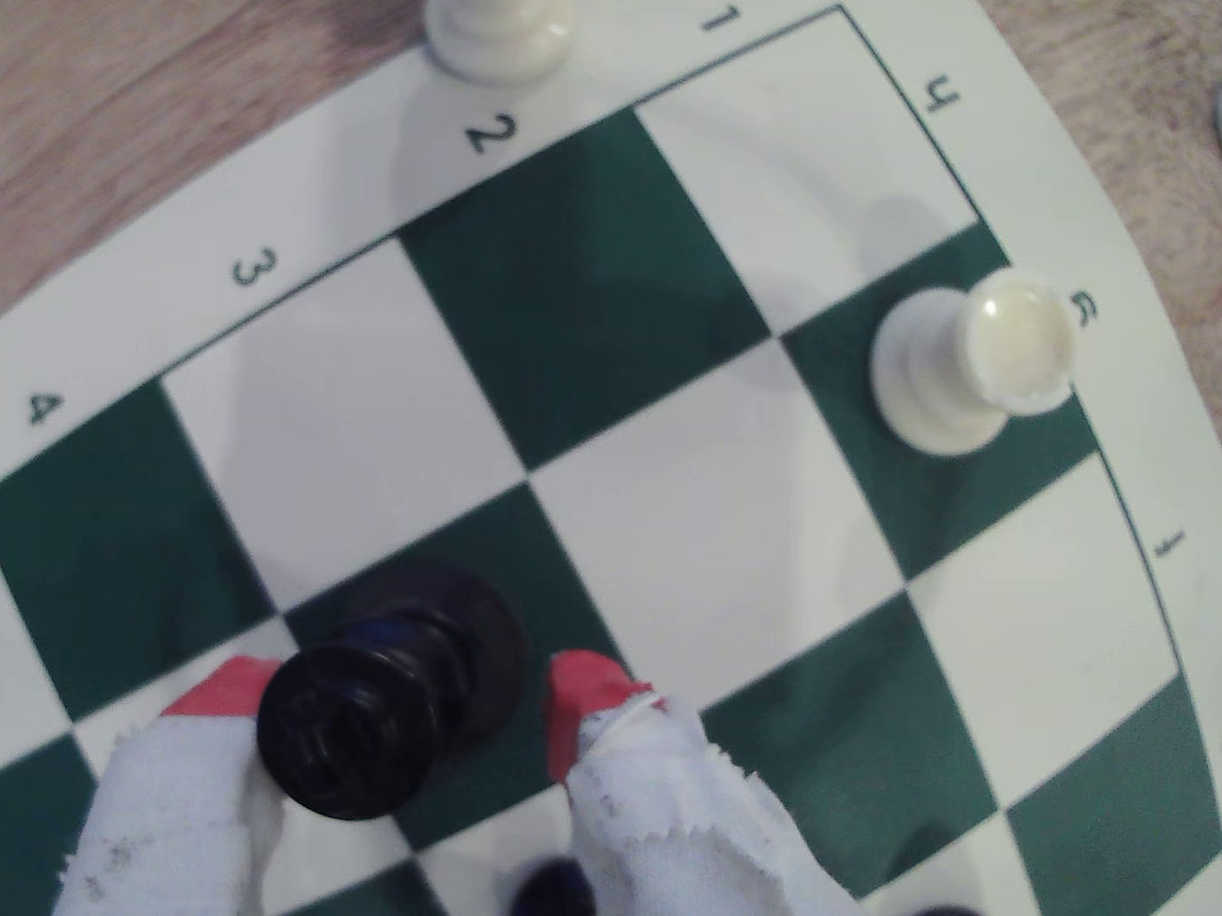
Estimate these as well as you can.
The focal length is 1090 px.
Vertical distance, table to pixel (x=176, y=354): 0.0 in
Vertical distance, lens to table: 5.4 in
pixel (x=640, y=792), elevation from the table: 1.9 in
